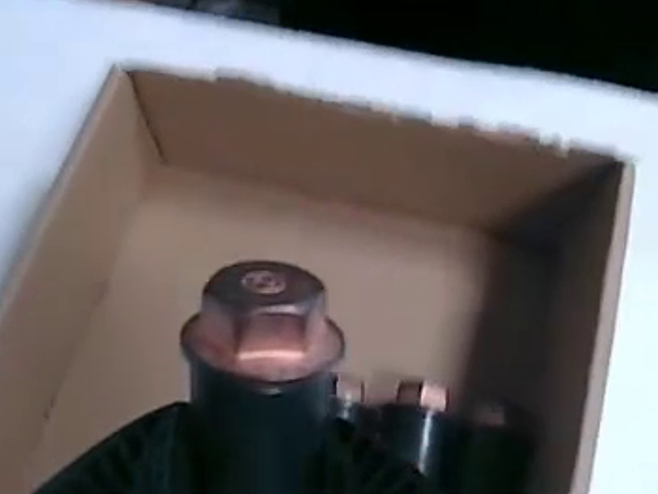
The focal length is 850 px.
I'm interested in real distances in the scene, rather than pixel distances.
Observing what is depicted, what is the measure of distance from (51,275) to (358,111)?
10.4 centimetres

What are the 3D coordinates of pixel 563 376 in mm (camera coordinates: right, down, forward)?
(64, 36, 234)

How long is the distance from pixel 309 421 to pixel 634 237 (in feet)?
0.673

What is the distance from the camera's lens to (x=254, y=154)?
290 millimetres

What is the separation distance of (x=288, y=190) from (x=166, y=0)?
4.043 feet

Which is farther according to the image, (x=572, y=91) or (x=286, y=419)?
(x=572, y=91)

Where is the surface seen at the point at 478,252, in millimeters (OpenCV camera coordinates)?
(50, 2, 288)

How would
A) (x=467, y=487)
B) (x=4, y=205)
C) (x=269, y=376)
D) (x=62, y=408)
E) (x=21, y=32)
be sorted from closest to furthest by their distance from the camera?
1. (x=269, y=376)
2. (x=467, y=487)
3. (x=62, y=408)
4. (x=4, y=205)
5. (x=21, y=32)

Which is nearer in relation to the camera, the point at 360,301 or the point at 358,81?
the point at 360,301

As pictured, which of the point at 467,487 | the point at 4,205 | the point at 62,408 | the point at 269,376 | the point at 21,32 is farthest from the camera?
the point at 21,32

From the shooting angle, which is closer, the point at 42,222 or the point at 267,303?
the point at 267,303

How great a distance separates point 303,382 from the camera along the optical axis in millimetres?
116

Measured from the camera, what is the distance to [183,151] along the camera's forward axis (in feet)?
0.988

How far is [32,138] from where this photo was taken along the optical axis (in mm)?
329

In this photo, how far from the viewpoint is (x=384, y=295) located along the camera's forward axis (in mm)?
282

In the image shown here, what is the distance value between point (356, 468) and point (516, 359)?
16.0 cm

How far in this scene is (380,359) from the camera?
0.886 feet

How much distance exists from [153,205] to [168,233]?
0.045 ft

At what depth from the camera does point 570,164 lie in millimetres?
254

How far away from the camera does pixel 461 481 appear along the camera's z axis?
233mm

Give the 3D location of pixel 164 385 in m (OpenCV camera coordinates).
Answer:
(-0.053, 0.045, 0.268)

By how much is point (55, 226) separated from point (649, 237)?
19.4cm

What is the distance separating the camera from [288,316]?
0.377ft
